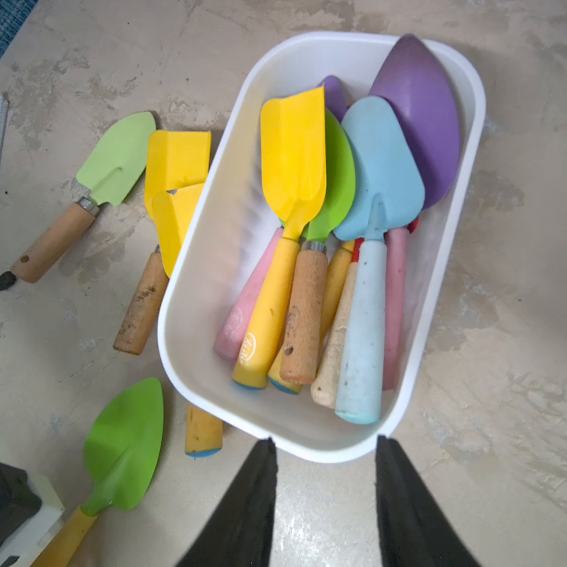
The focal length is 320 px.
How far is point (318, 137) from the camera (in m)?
0.224
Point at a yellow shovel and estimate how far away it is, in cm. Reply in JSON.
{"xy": [292, 120], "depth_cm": 24.0}
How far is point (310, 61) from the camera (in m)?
0.238
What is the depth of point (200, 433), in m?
0.229
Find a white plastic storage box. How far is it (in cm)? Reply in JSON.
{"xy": [235, 224], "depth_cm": 24.8}
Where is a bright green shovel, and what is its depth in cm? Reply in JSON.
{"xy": [126, 433], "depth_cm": 26.4}
